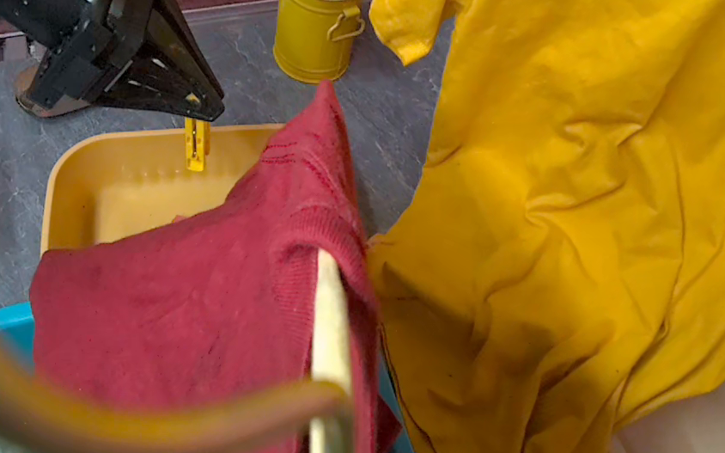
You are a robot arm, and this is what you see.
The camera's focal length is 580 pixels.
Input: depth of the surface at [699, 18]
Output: 37.5 cm
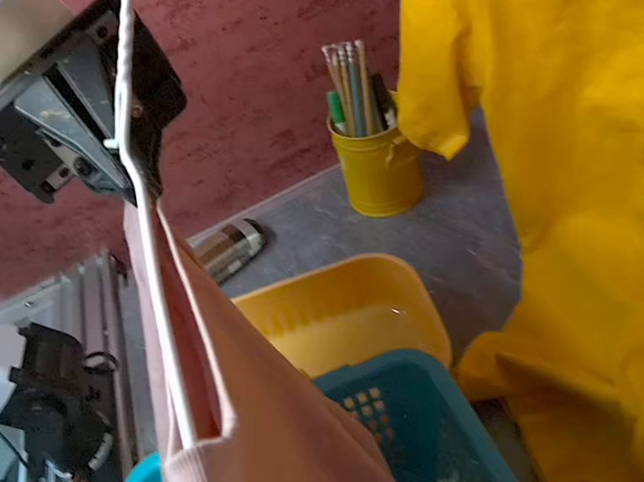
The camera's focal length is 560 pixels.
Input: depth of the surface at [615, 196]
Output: 52.0 cm
